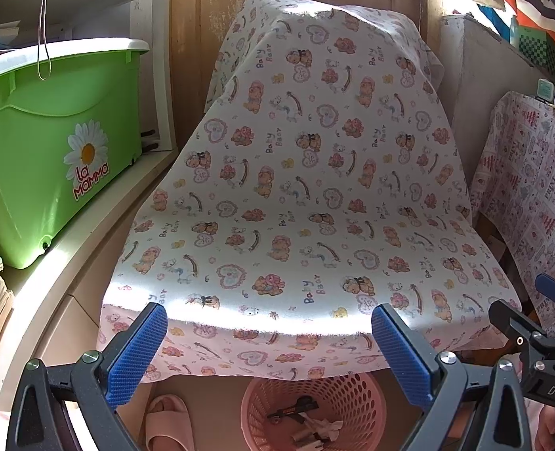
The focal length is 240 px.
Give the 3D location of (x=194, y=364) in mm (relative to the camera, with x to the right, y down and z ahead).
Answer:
(-121, 204, 302)

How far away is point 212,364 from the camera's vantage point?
0.305 meters

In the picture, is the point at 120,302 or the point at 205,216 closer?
the point at 120,302

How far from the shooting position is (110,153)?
14.15 inches

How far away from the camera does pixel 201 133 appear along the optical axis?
12.27 inches

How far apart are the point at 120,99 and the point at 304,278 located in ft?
1.460

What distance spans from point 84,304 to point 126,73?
41.1 cm

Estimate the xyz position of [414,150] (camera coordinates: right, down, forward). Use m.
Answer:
(0.237, -0.131, 0.359)

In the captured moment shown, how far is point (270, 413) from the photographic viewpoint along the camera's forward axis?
0.446 m

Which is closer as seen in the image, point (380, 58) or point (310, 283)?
point (310, 283)

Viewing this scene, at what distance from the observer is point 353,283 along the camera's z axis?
0.260 m

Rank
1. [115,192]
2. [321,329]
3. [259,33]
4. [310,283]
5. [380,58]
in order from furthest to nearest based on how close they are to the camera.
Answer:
[115,192] → [259,33] → [380,58] → [310,283] → [321,329]

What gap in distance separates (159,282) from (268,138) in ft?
0.823

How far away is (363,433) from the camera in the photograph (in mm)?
297

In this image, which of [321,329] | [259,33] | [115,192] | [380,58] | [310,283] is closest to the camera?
[321,329]

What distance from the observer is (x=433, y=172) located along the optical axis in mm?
378

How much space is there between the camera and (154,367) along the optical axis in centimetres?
29.4

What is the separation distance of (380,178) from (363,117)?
0.107 metres

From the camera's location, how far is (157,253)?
0.282 meters

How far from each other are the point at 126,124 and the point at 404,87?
20.05 inches

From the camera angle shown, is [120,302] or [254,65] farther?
[254,65]

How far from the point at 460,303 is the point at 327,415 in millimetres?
427

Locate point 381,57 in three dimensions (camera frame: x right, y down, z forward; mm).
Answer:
(159, -254, 278)
